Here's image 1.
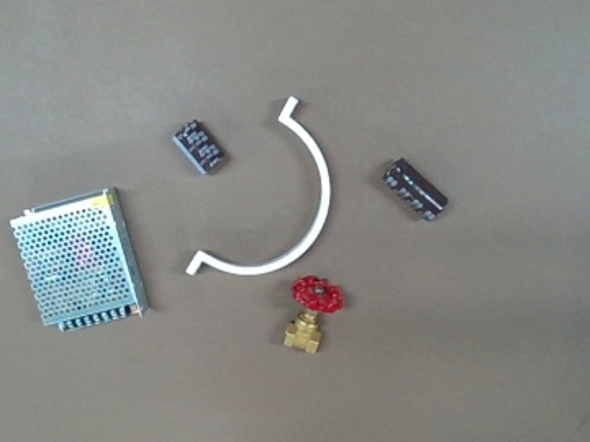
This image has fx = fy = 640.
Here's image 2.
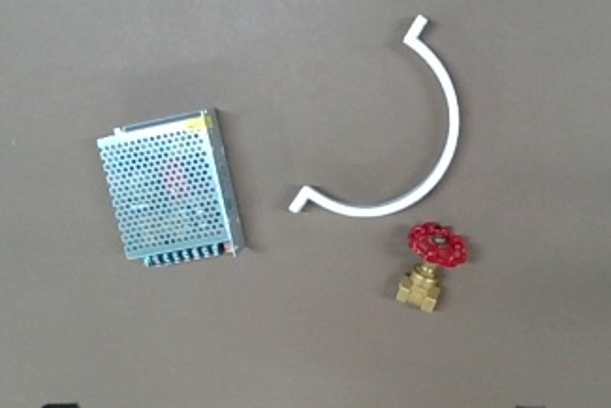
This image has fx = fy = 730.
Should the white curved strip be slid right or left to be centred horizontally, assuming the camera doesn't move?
left

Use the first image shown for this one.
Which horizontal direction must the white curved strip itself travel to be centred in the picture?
right

